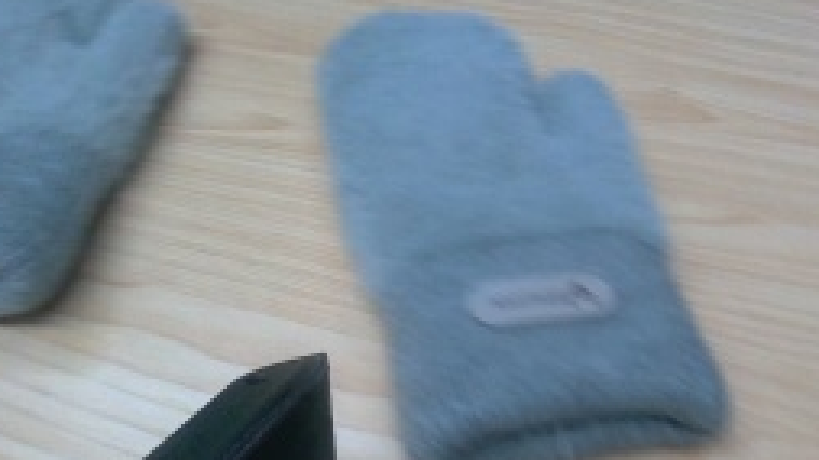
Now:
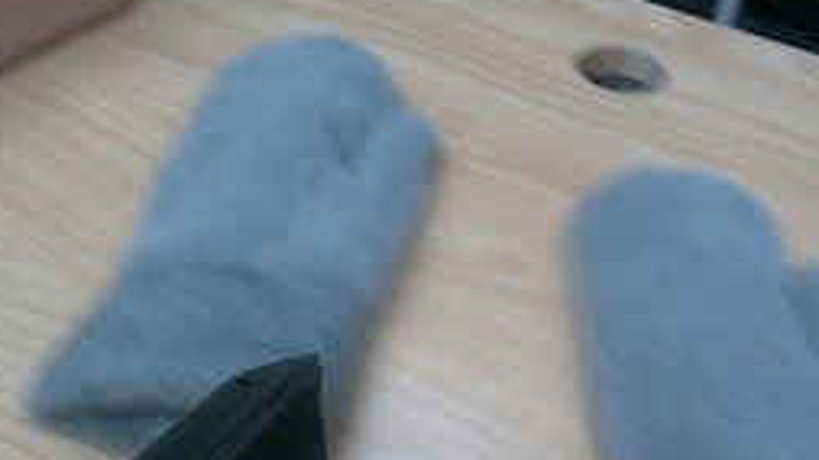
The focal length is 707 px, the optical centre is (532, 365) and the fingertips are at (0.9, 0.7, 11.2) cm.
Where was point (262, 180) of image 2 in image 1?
out of view
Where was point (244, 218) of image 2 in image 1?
out of view
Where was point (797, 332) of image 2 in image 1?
[533, 120]
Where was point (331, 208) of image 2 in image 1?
[59, 78]
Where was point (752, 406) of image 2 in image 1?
[479, 172]
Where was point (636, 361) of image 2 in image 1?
[369, 158]
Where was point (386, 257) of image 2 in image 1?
[126, 118]
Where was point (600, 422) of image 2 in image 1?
[347, 223]
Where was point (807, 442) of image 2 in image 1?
[532, 193]
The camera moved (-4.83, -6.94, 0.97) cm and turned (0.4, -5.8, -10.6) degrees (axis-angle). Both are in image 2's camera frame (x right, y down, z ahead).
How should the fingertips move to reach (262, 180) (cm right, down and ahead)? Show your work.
In image 1: out of view, so can't triangulate
Estimated depth ~ 24.9 cm
Right of the camera = (x - centre x) * depth / focal length = (262 - 532) * 24.9 / 707 = -9.5 cm
Down from the camera = (y - centre y) * depth / focal length = (180 - 365) * 24.9 / 707 = -6.5 cm
Offset = (right, down, depth) - fingertips = (-9.5, -6.5, 24.9) - (0.9, 0.7, 11.2) = (-10.4, -7.2, 13.7) cm
Is that point where the fingertips would close? no
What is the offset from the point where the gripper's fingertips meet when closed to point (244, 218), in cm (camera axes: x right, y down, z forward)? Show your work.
In image 1: out of view, so can't triangulate
Estimated depth ~ 23.7 cm
Right of the camera = (x - centre x) * depth / focal length = (244 - 532) * 23.7 / 707 = -9.7 cm
Down from the camera = (y - centre y) * depth / focal length = (218 - 365) * 23.7 / 707 = -4.9 cm
Offset = (right, down, depth) - fingertips = (-9.7, -4.9, 23.7) - (0.9, 0.7, 11.2) = (-10.6, -5.6, 12.5) cm
Is that point where the fingertips would close? no
